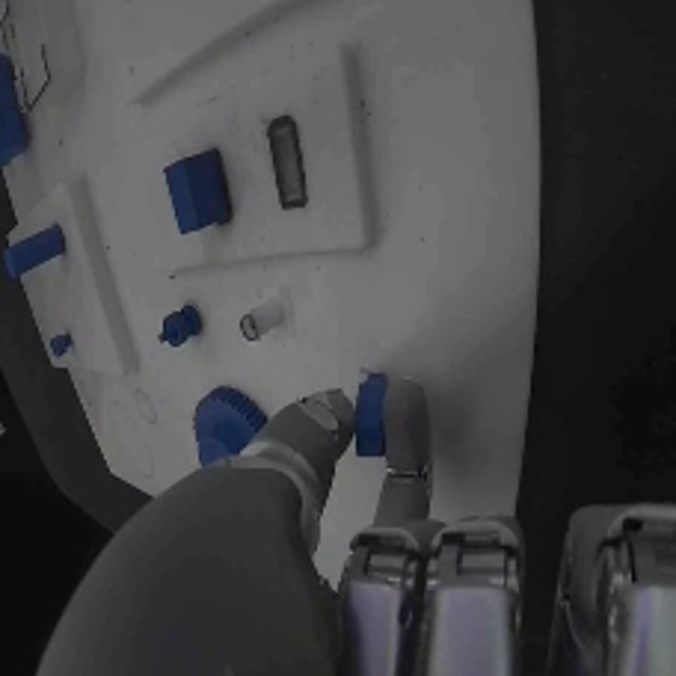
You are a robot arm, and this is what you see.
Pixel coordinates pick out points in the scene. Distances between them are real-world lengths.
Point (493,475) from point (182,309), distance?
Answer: Around 156 millimetres
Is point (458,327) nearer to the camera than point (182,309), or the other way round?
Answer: Point (458,327)
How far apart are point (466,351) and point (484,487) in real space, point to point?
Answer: Around 43 millimetres
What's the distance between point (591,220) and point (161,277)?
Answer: Around 190 millimetres
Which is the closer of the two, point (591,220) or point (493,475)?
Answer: Point (591,220)
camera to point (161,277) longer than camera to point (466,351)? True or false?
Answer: True
